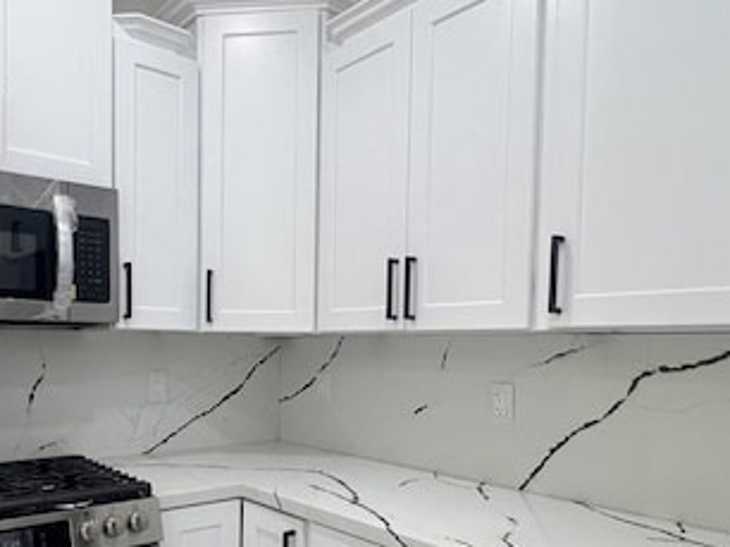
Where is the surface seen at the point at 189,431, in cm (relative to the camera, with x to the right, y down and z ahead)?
(-68, 61, 249)

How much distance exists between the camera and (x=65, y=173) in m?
1.89

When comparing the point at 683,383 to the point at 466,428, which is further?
the point at 466,428

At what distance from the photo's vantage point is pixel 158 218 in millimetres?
2116

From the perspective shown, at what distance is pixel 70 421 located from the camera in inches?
85.6

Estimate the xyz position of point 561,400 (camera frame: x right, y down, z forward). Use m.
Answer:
(0.54, 0.36, 1.93)

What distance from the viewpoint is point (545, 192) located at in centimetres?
165

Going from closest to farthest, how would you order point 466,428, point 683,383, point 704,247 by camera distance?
point 704,247 → point 683,383 → point 466,428

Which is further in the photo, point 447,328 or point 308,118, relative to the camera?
point 308,118

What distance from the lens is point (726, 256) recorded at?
1.35 metres

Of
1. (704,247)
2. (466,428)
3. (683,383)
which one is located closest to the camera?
(704,247)

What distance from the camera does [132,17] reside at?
2.12m

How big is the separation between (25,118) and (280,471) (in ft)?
4.18

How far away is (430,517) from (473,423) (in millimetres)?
556

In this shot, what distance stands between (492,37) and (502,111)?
18 cm

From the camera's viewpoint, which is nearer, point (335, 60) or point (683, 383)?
point (683, 383)

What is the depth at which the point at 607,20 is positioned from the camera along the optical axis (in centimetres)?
157

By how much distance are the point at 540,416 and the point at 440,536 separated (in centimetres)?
65

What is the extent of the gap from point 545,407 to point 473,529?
0.55m

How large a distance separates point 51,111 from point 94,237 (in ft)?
1.17

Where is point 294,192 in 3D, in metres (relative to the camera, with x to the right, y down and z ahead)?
(-0.23, -0.24, 2.21)

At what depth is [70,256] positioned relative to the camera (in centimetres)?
178

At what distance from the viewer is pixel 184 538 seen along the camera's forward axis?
179 centimetres
